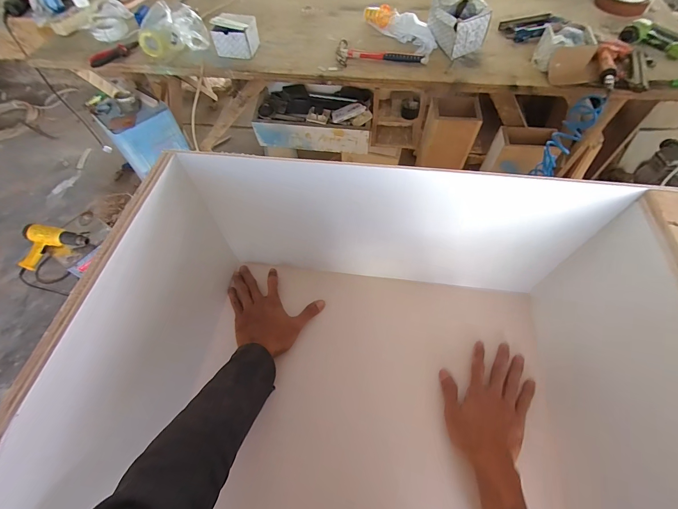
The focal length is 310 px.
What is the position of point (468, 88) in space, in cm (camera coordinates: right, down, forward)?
(42.9, -54.9, 103.1)

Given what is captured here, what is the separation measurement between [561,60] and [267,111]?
98.8cm

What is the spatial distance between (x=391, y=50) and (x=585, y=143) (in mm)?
907

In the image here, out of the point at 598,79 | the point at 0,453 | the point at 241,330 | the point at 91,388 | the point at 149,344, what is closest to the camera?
the point at 0,453

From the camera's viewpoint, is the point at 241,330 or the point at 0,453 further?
the point at 241,330

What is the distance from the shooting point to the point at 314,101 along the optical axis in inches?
46.09

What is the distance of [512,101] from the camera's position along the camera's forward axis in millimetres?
1145

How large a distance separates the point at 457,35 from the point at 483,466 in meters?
1.15

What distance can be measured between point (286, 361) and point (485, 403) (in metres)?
0.33

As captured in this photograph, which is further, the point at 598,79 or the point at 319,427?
the point at 598,79

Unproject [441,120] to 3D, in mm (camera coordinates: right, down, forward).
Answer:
(368, -481, 1121)

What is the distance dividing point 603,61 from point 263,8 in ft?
3.98

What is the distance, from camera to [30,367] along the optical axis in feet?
0.83

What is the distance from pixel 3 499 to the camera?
0.24 meters

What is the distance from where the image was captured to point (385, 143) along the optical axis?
1.24m

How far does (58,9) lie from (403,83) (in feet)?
4.51

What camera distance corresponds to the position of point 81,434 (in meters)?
0.30

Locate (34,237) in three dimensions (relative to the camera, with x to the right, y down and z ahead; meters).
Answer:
(-1.160, -0.066, 1.182)

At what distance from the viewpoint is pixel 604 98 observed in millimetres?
933

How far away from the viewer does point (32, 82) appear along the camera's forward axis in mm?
1896

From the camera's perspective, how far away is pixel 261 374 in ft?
1.42

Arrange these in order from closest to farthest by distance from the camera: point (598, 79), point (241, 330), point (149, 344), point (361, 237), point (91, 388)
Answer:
point (91, 388) → point (149, 344) → point (241, 330) → point (361, 237) → point (598, 79)

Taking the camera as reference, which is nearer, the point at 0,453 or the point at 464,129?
the point at 0,453
